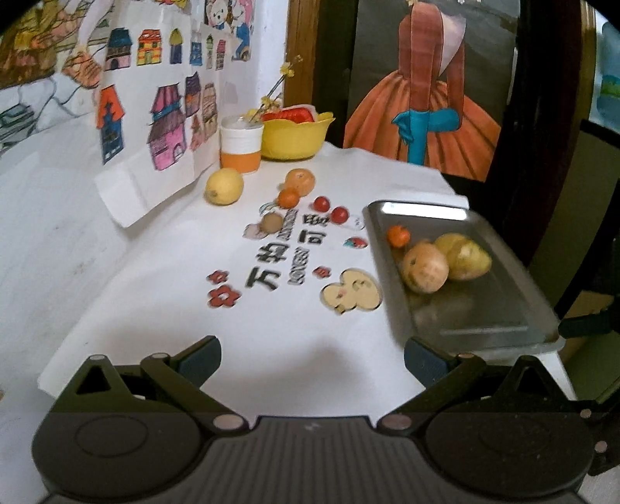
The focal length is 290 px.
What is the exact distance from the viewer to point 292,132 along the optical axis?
52.9 centimetres

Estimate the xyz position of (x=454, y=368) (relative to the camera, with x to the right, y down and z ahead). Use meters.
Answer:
(0.052, 0.036, 0.091)

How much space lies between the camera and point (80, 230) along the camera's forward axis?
0.207 m

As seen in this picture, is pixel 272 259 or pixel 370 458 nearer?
pixel 370 458

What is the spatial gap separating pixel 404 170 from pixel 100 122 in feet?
2.041

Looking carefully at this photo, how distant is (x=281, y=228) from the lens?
1.230ft

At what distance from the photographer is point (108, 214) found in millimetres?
245

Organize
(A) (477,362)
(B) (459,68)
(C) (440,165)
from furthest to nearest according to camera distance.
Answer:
1. (C) (440,165)
2. (B) (459,68)
3. (A) (477,362)

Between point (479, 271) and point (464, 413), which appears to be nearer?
point (464, 413)

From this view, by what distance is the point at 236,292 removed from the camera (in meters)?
0.270

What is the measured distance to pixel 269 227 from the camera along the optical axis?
13.79 inches

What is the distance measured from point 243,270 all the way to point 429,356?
22.1 cm

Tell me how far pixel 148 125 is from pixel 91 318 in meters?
0.226

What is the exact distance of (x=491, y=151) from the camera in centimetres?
88.5

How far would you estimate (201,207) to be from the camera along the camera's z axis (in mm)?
402

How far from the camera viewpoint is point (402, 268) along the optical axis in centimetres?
32.0

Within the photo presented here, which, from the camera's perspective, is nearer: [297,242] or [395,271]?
[395,271]

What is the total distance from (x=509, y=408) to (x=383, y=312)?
208mm

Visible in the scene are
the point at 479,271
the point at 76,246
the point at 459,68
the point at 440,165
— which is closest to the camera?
the point at 76,246

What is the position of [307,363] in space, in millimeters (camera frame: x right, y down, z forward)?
(-4, 73, 213)

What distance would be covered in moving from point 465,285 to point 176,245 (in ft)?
1.135

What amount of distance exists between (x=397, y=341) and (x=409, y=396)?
54 mm

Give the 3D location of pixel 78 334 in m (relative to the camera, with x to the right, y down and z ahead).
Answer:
(-0.214, 0.060, 0.193)
